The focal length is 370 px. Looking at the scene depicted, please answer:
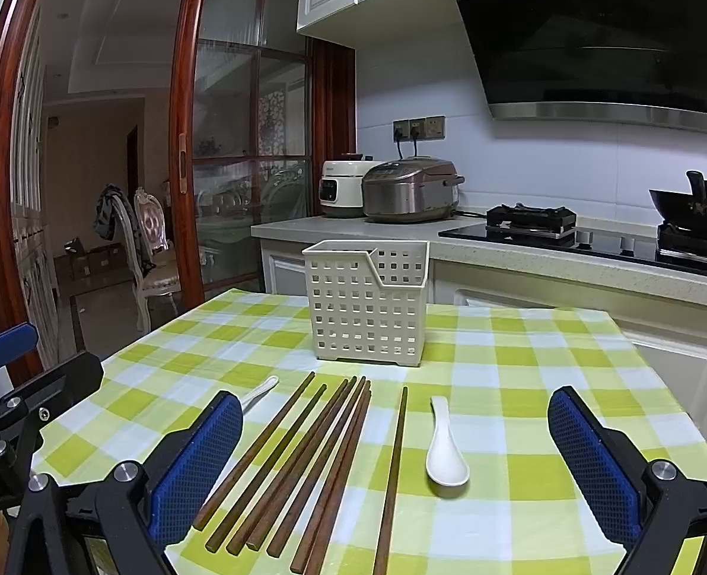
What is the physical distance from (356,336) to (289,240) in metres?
0.80

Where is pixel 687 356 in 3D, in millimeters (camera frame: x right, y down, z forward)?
(609, 129, 455)

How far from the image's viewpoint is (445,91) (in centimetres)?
128.5

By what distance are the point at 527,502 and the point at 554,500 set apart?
0.076 ft

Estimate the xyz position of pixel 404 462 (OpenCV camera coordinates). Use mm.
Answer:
(42, 152, 292)

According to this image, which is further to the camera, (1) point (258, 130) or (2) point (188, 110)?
(1) point (258, 130)

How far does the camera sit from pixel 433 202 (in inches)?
45.22

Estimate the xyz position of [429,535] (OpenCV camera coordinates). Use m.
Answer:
(0.049, 0.176, 0.213)

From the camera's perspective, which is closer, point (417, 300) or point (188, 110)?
point (417, 300)

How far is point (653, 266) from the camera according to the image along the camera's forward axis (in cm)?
52.5

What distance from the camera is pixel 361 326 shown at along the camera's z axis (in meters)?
0.46

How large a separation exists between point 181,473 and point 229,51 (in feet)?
5.37

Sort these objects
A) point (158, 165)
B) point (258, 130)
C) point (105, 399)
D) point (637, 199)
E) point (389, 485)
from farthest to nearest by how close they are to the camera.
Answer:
point (158, 165), point (258, 130), point (637, 199), point (105, 399), point (389, 485)

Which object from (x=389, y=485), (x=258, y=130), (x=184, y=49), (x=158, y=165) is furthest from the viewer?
(x=158, y=165)

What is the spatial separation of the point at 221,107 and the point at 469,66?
99.7cm

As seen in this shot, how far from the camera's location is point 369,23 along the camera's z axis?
1.22 m

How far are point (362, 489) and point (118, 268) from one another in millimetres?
5779

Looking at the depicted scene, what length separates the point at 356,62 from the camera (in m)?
1.55

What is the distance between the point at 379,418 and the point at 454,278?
1.688 ft

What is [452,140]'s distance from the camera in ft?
4.35

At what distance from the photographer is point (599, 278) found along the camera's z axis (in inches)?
21.78

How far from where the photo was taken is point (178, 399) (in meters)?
0.40

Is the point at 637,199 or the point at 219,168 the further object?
the point at 219,168
